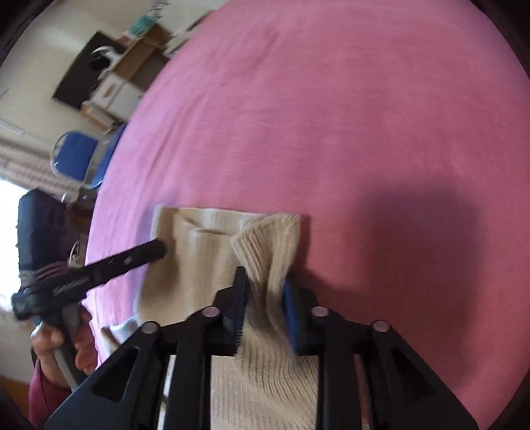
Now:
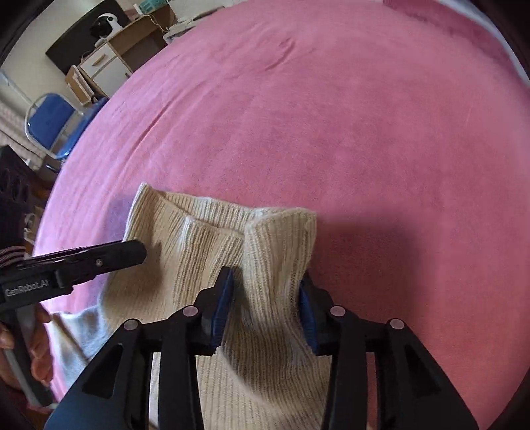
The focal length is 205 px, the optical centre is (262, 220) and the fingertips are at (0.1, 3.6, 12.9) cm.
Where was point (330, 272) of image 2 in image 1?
[323, 268]
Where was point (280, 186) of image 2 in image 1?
[274, 185]
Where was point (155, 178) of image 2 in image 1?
[170, 196]
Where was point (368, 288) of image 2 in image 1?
[365, 284]
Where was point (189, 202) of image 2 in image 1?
[197, 215]
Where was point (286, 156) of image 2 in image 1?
[278, 154]
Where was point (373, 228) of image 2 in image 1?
[369, 216]
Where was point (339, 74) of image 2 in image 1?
[324, 51]
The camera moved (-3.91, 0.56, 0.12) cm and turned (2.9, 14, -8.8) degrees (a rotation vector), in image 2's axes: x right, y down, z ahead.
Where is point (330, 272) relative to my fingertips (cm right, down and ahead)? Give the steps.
Match in image 1: (323, 268)
Lens distortion: small
Corrected for the turn = (323, 268) rotated by (-2.9, -14, 8.8) degrees = (263, 282)
Disparity in x = 263 − 330 = -67 px
Pixels from centre = 263 − 262 = 1 px
Depth = (focal length × move right − pixels from centre × move ahead) / disparity = (205 × (-3.91) − 1 × 0.12) / (-67) = (-801.55 − 0.12) / (-67) = -801.67 / (-67) = 12.0 cm
Right of the camera ≈ 4.2 cm
Down from the camera ≈ 3.2 cm
Offset = (right, down, depth) − fingertips = (4.2, 3.2, 12.0) − (0.1, 3.6, 12.9) = (4.1, -0.4, -0.9) cm
Would the fingertips close on that exact spot? maybe
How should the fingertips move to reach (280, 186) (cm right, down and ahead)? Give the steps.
Match in image 1: (274, 185)
Lens distortion: small
Corrected for the turn = (274, 185) rotated by (-2.9, -14, 8.8) degrees = (228, 194)
Disparity in x = 228 − 280 = -52 px
Pixels from centre = 228 − 262 = -34 px
Depth = (focal length × move right − pixels from centre × move ahead) / disparity = (205 × (-3.91) − (-34) × 0.12) / (-52) = (-801.55 − (-4.08)) / (-52) = -797.47 / (-52) = 15.3 cm
Right of the camera = (x − centre x) × depth / focal length = (280 − 262) × 15.3 / 205 = 1.3 cm
Down from the camera = (y − centre y) × depth / focal length = (186 − 220) × 15.3 / 205 = -2.5 cm
Offset = (right, down, depth) − fingertips = (1.3, -2.5, 15.3) − (0.1, 3.6, 12.9) = (1.2, -6.1, 2.4) cm
Would the fingertips close on that exact spot? no
